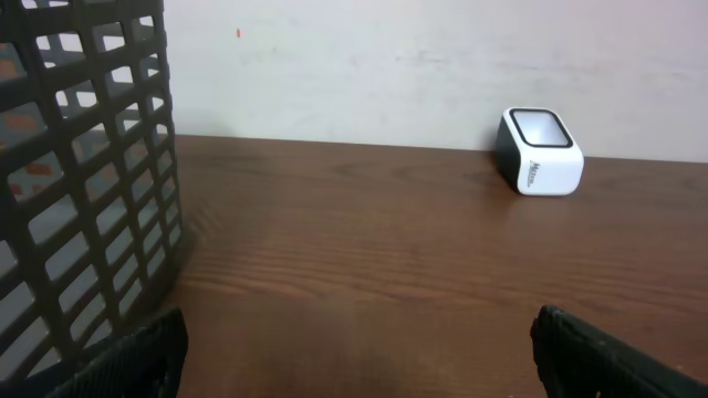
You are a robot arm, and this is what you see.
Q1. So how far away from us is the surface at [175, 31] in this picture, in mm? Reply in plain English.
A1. From where the picture was taken, the surface at [175, 31] is about 545 mm away.

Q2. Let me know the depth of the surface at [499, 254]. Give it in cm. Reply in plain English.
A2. Along the camera's viewing axis, the surface at [499, 254] is 38.1 cm out.

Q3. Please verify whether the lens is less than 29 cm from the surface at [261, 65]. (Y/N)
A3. N

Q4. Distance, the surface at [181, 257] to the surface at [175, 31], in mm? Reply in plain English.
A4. distance from the surface at [181, 257] to the surface at [175, 31] is roughly 379 mm

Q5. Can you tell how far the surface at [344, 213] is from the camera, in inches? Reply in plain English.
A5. In this image, the depth of the surface at [344, 213] is roughly 17.3 in.

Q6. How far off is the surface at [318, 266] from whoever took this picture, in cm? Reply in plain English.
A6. Along the camera's viewing axis, the surface at [318, 266] is 35.6 cm out.

